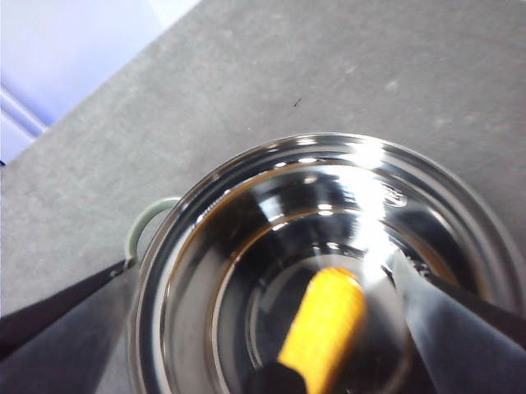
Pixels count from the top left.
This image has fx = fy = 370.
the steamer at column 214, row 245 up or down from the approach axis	down
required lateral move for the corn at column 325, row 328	right
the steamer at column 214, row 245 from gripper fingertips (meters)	0.171
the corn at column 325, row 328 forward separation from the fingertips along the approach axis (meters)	0.084
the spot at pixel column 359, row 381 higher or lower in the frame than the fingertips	lower
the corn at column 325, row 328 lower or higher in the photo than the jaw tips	lower
